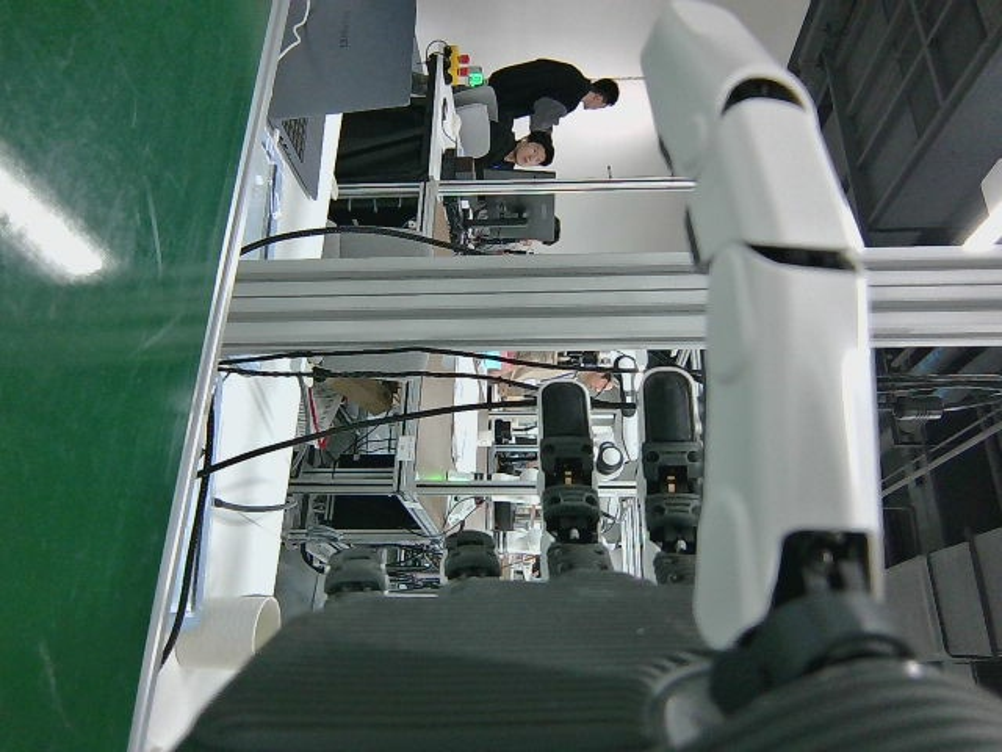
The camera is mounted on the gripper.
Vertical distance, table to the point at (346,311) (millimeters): 25
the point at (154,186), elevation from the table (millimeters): 0
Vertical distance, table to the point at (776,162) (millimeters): 174
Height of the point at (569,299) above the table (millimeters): 172
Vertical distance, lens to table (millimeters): 139
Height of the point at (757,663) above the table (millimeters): 169
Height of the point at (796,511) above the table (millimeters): 172
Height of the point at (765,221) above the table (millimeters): 171
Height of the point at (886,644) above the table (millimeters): 182
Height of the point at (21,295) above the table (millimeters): 0
